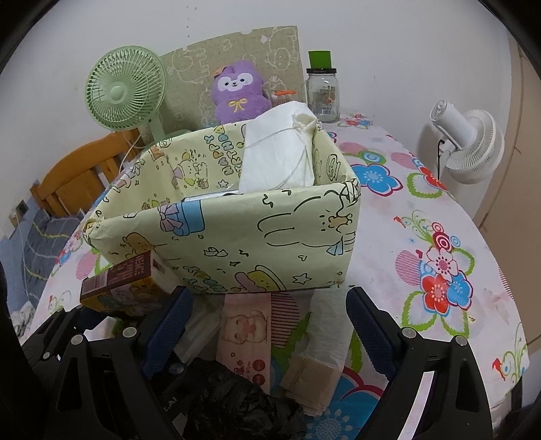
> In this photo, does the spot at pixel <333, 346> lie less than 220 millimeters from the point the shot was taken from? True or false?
true
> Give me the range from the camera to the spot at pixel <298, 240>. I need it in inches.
4.8 inches.
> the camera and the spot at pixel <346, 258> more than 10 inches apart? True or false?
false
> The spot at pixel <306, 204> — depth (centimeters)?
Somewhere near 10.0 centimeters.
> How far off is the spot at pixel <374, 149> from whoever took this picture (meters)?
The depth is 0.330 meters.
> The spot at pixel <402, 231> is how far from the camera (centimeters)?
Close to 19.4 centimeters.
